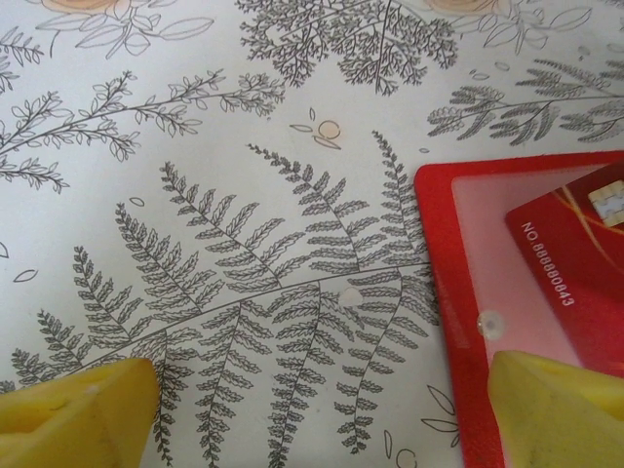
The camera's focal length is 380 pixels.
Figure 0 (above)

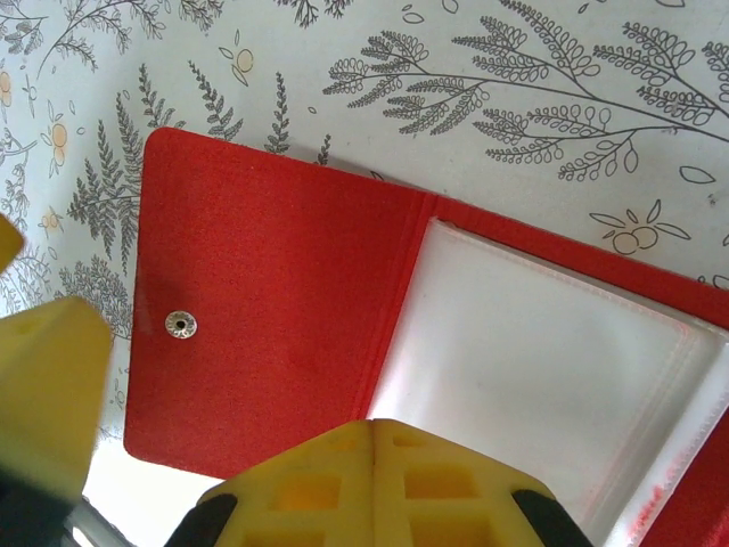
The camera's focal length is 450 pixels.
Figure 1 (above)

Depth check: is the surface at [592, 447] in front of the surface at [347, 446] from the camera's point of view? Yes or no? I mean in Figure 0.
yes
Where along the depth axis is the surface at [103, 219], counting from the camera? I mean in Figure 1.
20.4 centimetres
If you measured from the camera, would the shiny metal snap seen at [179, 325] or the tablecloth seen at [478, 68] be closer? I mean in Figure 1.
the tablecloth
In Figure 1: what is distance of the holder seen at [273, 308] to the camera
13.8 centimetres
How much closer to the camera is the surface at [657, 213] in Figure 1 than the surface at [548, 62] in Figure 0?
4.8 centimetres
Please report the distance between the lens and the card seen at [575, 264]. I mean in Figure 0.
11.0 centimetres
